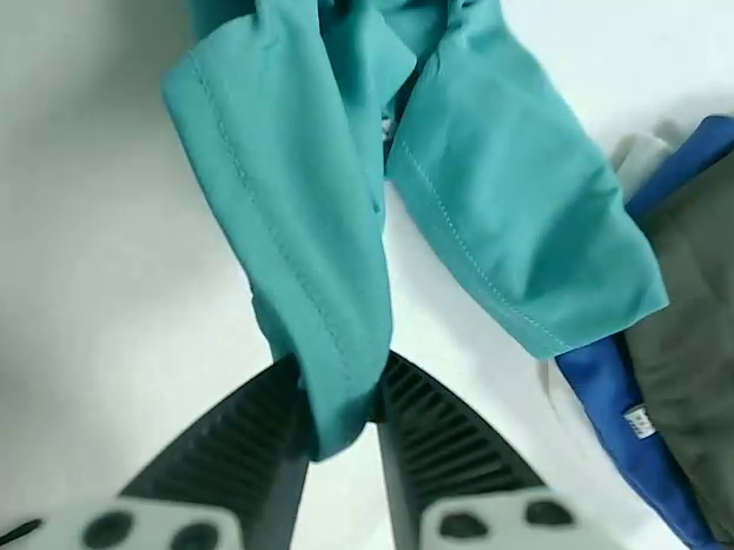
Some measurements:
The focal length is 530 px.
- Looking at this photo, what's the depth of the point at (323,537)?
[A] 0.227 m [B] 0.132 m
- A
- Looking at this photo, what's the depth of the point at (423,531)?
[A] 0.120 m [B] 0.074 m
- B
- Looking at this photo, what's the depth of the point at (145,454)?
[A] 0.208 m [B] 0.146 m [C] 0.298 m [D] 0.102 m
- A
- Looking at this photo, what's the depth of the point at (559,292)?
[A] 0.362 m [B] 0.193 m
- B
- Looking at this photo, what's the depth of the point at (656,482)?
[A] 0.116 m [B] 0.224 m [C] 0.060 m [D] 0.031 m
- B
